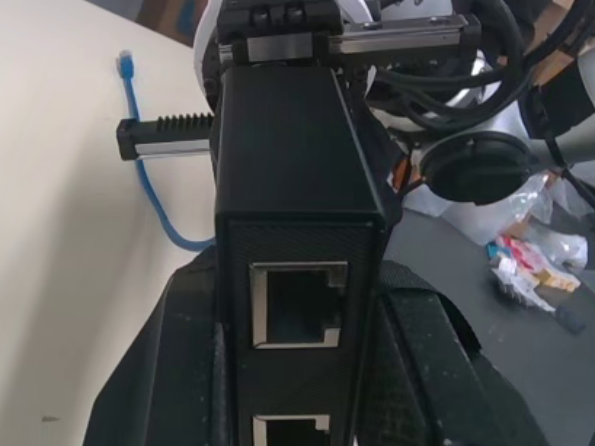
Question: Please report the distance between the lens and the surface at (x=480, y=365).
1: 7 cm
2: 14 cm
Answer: 1: 7 cm

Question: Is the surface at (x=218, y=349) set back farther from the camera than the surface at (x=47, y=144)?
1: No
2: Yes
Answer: 1: No

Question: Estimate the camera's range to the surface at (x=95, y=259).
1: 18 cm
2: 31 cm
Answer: 2: 31 cm

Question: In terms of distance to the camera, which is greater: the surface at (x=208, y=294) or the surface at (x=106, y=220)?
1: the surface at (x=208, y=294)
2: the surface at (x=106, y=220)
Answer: 2: the surface at (x=106, y=220)

